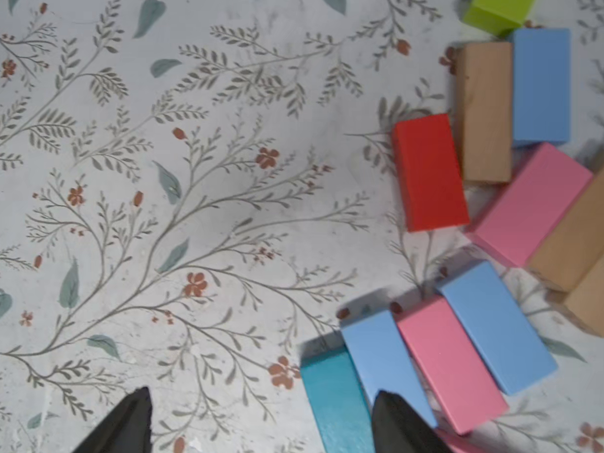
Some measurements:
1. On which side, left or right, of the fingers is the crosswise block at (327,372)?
Right.
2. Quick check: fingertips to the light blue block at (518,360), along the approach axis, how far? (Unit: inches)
2.5 in.
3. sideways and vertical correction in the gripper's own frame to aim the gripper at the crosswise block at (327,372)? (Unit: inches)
Right by 1.3 in / down by 2.6 in.
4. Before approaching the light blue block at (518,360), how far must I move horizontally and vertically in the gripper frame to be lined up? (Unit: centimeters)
Right by 13.0 cm / down by 4.9 cm.
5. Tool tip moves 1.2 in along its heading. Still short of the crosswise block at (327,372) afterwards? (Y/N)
Y.
